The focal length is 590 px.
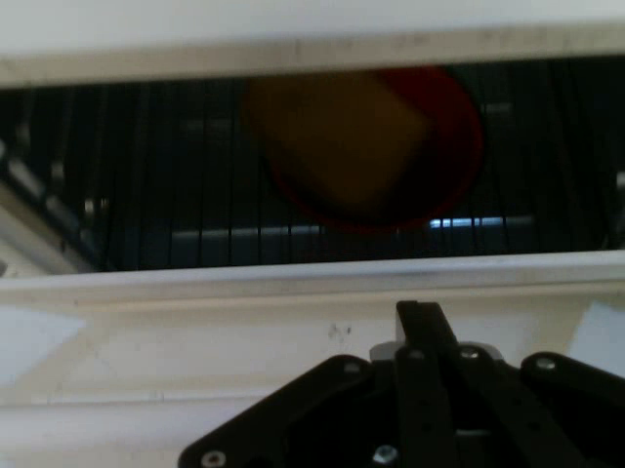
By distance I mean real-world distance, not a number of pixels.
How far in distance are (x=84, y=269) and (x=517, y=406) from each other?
0.353 metres

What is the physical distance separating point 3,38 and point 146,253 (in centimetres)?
28.7

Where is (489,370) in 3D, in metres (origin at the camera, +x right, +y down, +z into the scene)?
(0.037, 0.029, 0.126)

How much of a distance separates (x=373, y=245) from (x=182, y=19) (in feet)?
0.993

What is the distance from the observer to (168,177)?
1.638 ft

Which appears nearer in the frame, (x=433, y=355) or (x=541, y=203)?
(x=433, y=355)

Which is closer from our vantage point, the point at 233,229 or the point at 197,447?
the point at 197,447

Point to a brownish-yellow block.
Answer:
(341, 132)

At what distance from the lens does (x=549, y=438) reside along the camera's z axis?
0.330 feet

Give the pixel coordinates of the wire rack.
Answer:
(146,195)

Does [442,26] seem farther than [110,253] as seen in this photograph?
No

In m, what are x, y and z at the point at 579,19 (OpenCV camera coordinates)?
(0.082, -0.066, 0.184)

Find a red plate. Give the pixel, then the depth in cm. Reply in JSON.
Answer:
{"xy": [431, 157], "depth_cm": 42.9}

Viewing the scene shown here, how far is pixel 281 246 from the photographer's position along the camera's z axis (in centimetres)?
47.2

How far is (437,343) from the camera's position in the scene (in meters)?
0.142

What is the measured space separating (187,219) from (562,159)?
0.308 metres

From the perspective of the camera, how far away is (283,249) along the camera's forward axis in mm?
471

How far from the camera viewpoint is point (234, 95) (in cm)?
53.6

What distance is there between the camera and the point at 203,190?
1.622 ft

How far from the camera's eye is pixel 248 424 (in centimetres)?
11.3
